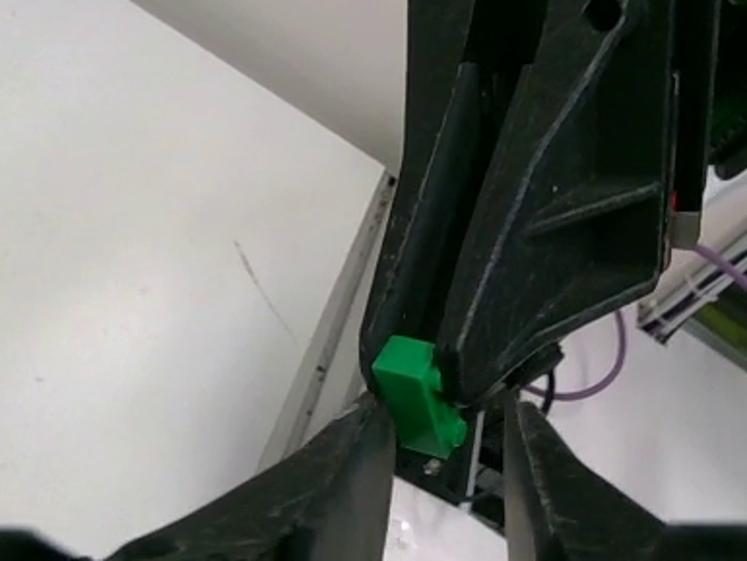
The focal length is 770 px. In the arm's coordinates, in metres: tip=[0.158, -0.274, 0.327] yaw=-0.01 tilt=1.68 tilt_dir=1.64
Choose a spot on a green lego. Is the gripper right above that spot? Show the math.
Green lego: at (416, 393)
Going straight down, the gripper lands at: (444, 412)
Error right in the image ≈ -0.013 m
Error up in the image ≈ -0.011 m, ignoring height (the point only appears above the landing spot because of the viewpoint)
Image right, in the arm's axes = (cos(yaw), sin(yaw)) = (cos(-0.01), sin(-0.01)) = (1.000, -0.010)
Image up, in the arm's axes = (-sin(yaw), cos(yaw)) = (0.010, 1.000)
Move = error right × image right + error up × image up = -0.013 × (1.000, -0.010) + (-0.011) × (0.010, 1.000) = (-0.013, -0.011) m
Target = tip + move = (0.158, -0.274) + (-0.013, -0.011) = (0.145, -0.285) m
Distance to move = √((-0.013)² + (-0.011)²) = 0.017 m
Lined up (within 0.02 m)? 0.017 < 0.02, so yes
